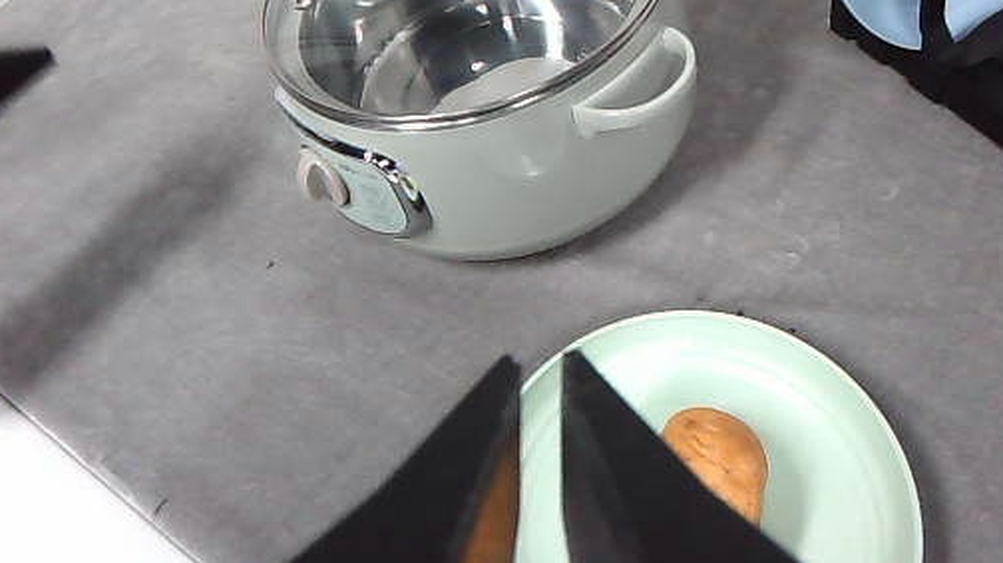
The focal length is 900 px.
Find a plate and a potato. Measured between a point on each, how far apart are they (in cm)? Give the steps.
Plate: pixel (840, 510), depth ≈ 41.0 cm
Potato: pixel (717, 462), depth ≈ 39.0 cm
Gap in the image plane ≈ 6.6 cm
Depth gap = 41.0 - 39.0 = 2.0 cm
Total distance = √(gap in the image plane² + depth gap²) = √(6.6² + 2.0²) = 6.9 cm
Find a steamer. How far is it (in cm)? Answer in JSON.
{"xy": [484, 72], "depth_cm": 61.3}
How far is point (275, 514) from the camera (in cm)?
47.7
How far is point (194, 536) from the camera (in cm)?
47.8
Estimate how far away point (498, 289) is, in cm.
53.5
